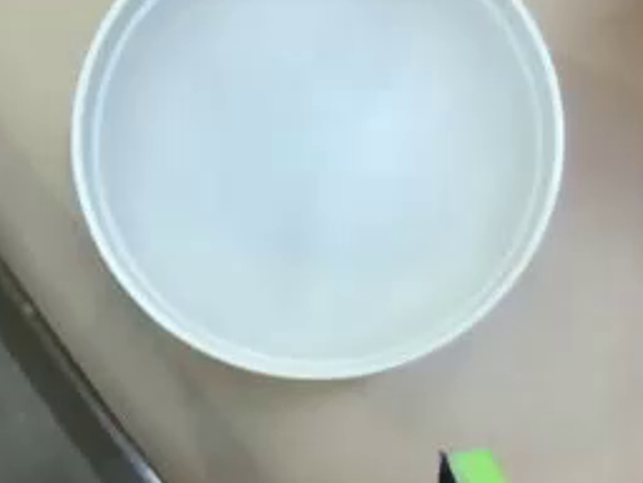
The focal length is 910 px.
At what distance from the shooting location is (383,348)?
0.240 meters

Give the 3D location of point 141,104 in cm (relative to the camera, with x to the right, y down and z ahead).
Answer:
(-4.7, -3.6, 23.6)

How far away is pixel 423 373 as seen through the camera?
0.841 ft

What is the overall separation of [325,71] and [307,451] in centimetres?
10.5

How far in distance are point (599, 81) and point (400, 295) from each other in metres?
0.093

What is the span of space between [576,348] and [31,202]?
0.533 feet

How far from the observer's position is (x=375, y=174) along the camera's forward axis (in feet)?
0.818

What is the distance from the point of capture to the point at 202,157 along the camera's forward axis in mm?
239

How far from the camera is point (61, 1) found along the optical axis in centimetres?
24.5

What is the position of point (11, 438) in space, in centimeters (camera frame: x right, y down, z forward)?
(-8.2, 5.5, 23.5)

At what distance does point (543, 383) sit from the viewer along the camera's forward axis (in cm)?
26.1

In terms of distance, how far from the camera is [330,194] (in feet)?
0.814

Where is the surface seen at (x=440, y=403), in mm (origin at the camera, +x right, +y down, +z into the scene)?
(34, 46, 255)

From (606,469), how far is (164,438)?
13.1 centimetres

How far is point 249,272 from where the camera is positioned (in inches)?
9.40

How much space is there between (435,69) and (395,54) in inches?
0.47

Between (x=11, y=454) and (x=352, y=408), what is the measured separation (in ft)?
0.310

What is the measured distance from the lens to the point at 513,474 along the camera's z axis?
0.258 m
